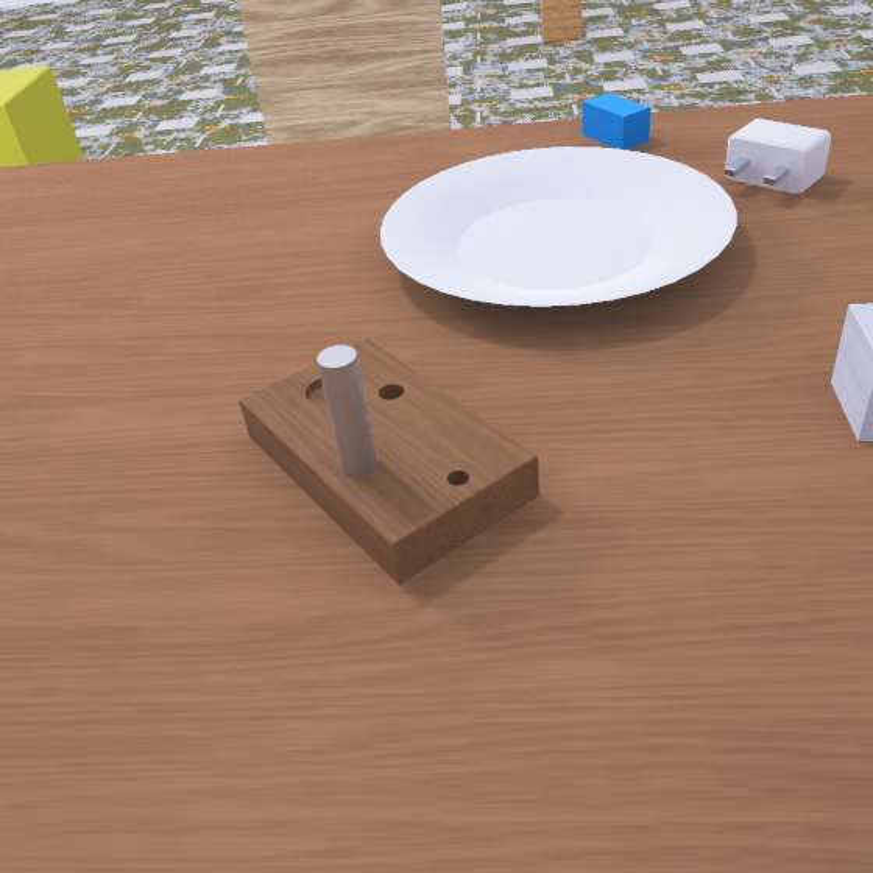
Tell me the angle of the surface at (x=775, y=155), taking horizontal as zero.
approx. 89 degrees
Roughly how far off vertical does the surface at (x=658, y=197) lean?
approx. 68 degrees
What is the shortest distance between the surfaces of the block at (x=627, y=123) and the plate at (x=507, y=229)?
approx. 4.1cm
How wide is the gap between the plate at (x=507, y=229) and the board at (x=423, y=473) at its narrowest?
approx. 4.5cm
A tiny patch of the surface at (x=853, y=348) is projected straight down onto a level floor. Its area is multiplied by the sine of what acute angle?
approx. 0 degrees
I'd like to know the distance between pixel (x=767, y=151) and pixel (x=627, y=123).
approx. 9.4cm
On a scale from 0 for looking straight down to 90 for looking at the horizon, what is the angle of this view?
approx. 51 degrees
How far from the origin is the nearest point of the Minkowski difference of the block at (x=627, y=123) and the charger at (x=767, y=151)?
approx. 6.5cm
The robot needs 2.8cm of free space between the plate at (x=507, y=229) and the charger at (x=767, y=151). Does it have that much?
nope
